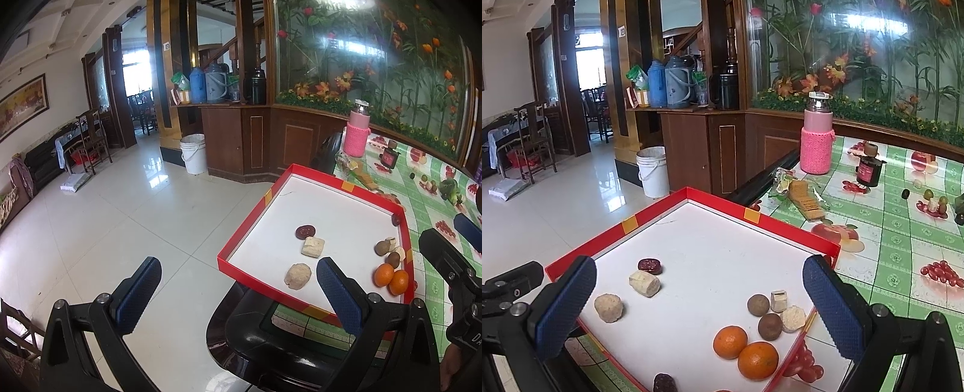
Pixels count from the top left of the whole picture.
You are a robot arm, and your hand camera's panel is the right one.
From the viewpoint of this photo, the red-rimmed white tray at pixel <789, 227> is 321 mm away.
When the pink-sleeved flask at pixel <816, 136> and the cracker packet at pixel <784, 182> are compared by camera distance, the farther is the pink-sleeved flask.
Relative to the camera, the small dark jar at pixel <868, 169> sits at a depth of 474 mm.
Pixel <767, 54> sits 1321 mm from the camera.
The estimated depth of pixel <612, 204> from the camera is 1934 mm.
